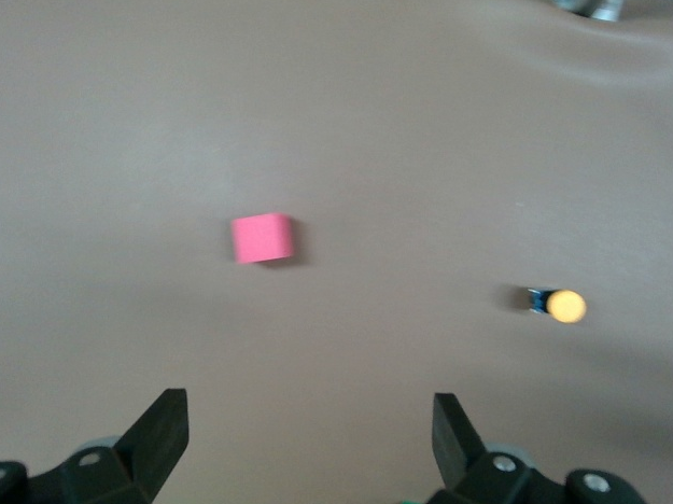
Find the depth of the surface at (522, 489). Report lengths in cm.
9.5 centimetres
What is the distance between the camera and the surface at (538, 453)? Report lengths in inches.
22.3 inches
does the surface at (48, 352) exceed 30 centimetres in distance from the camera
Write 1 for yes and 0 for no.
1
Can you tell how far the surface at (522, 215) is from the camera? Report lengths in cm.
56.1 centimetres
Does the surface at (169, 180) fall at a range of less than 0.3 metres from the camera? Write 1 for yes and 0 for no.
0
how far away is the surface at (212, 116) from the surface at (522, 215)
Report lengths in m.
0.457 metres
